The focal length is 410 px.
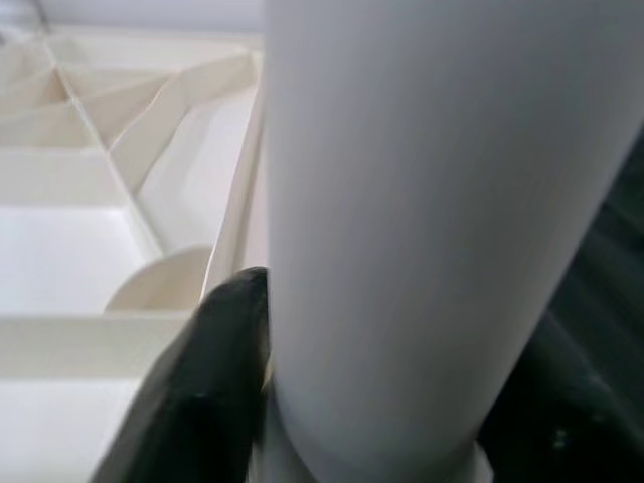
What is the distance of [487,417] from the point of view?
6.1 cm

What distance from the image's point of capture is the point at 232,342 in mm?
61

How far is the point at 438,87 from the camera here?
4.4cm

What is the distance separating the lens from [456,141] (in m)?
0.047

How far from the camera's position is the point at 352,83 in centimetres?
4.6

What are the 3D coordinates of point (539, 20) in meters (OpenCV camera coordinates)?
(0.022, -0.021, 0.040)

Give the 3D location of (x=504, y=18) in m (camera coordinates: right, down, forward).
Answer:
(0.018, -0.021, 0.040)

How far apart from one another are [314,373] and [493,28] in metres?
0.046

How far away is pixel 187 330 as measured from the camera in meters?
0.065

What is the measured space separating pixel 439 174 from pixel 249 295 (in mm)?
39

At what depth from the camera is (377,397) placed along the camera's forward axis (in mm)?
53

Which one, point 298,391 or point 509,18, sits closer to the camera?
point 509,18

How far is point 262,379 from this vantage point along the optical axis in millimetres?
65

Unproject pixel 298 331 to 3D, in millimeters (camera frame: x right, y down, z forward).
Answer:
(-3, 13, 56)

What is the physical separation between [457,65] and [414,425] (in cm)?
4.5

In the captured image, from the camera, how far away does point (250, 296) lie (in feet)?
0.232
